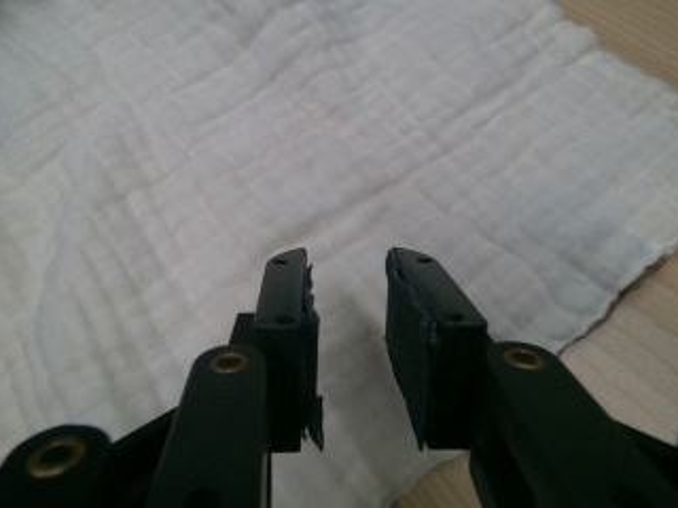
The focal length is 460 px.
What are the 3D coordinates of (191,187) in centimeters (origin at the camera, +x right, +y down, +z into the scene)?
(-4.7, -2.1, 14.5)

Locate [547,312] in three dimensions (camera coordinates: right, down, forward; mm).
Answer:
(55, 16, 126)

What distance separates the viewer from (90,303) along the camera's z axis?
12.9 centimetres

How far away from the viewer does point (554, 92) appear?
6.17 inches

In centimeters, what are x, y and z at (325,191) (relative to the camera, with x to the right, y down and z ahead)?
(-0.4, -1.9, 14.3)

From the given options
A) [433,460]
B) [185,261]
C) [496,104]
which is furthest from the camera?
[496,104]

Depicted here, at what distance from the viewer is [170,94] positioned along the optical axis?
161mm

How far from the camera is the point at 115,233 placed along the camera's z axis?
0.14 meters

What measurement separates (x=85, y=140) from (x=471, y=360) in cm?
14.6

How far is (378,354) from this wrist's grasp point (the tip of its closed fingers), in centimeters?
2.4

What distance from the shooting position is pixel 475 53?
0.540 ft

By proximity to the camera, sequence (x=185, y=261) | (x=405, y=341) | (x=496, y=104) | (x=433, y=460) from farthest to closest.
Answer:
(x=496, y=104)
(x=185, y=261)
(x=433, y=460)
(x=405, y=341)

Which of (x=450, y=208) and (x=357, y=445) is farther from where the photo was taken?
(x=450, y=208)

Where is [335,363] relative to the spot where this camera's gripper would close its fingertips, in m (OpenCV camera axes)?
(-0.002, 0.022, 0.009)

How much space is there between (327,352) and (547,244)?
0.07 meters

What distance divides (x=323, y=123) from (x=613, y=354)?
10.7 centimetres

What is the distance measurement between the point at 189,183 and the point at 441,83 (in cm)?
9.1

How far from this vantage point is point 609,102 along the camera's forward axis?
15.5 cm

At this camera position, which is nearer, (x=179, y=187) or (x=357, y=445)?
(x=357, y=445)

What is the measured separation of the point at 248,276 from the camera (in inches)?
5.19

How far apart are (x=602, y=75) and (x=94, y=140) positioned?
0.570ft

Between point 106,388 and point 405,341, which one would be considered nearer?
point 405,341

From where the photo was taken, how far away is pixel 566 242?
135mm

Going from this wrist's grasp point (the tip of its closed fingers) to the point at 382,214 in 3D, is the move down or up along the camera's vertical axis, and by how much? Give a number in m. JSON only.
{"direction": "up", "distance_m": 0.018}

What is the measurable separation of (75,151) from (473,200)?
132mm

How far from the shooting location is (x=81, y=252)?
0.14m

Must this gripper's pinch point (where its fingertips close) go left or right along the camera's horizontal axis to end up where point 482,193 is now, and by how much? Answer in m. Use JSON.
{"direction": "right", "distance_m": 0.042}
